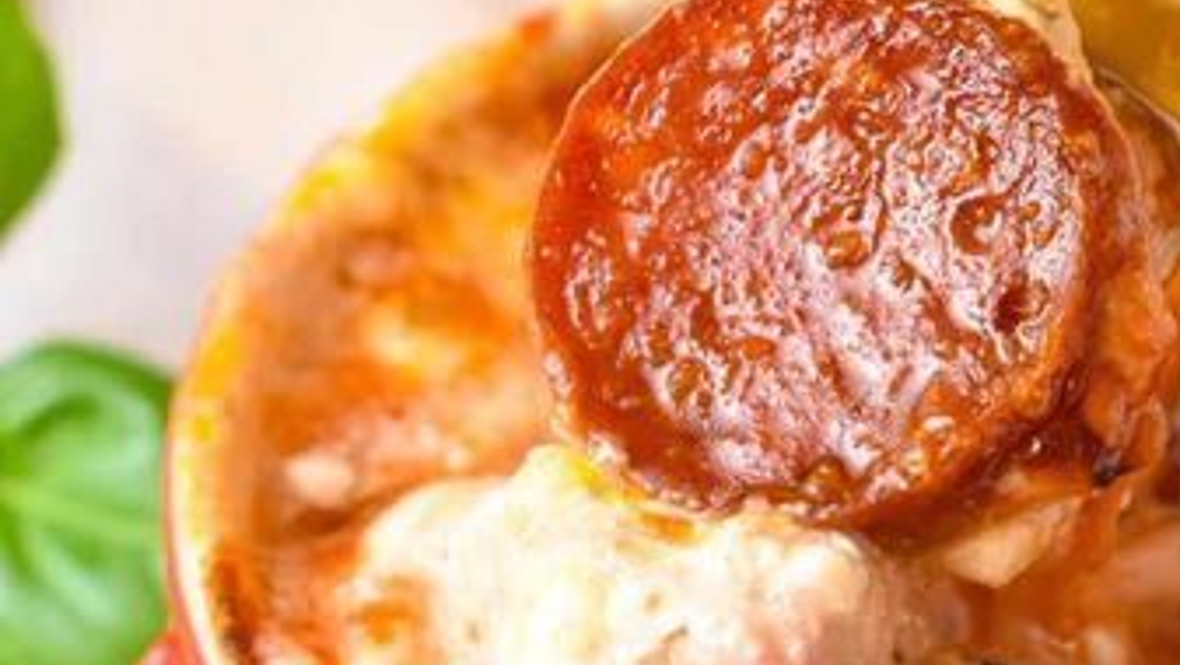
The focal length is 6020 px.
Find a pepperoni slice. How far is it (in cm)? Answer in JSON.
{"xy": [849, 250], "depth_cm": 35.2}
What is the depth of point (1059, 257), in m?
0.347
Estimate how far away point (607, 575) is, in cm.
34.7
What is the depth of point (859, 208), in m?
0.353
